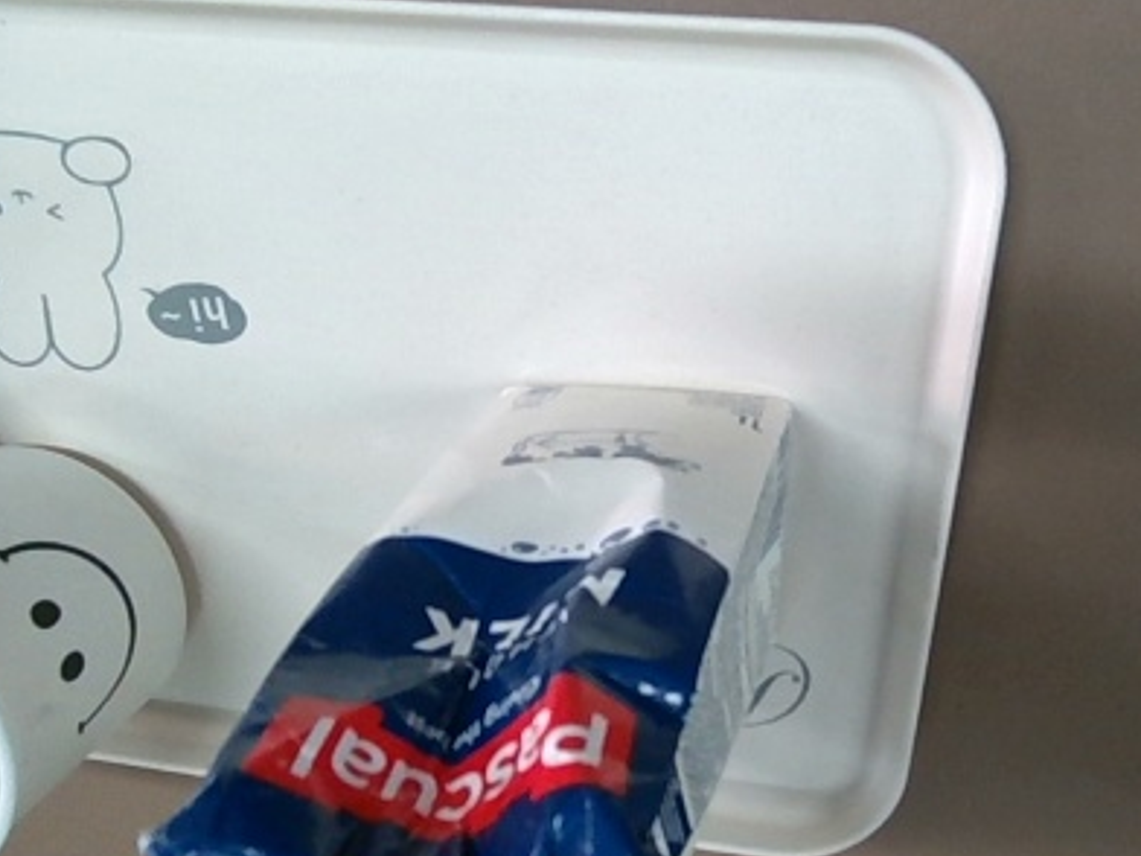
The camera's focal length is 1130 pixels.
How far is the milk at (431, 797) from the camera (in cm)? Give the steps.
Real size ≈ 5.8 cm
Edge pixels: (219, 752), (689, 853)
Size in pixels = √((689 − 219)² + (853 − 752)²) = 481 px
Depth = focal length × real size / size in pixels = 1130 × 5.8 / 481 = 13.6 cm
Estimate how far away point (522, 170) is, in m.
0.273
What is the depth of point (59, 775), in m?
0.279
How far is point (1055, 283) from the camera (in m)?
0.266
